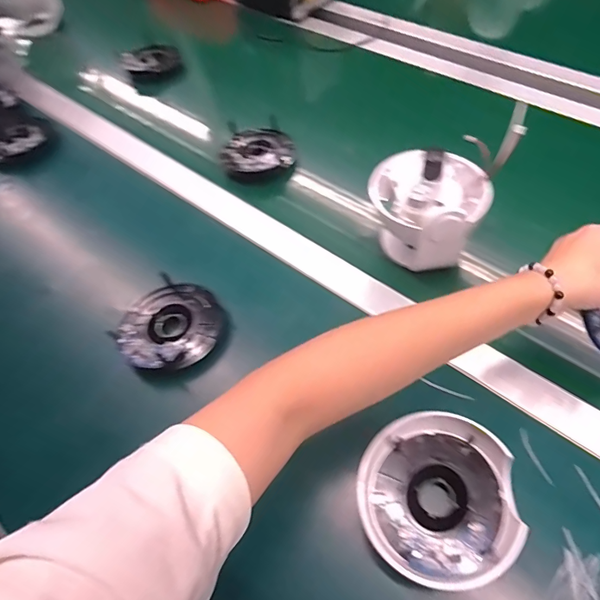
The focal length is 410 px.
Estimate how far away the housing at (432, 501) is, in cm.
31.3
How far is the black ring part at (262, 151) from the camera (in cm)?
56.8
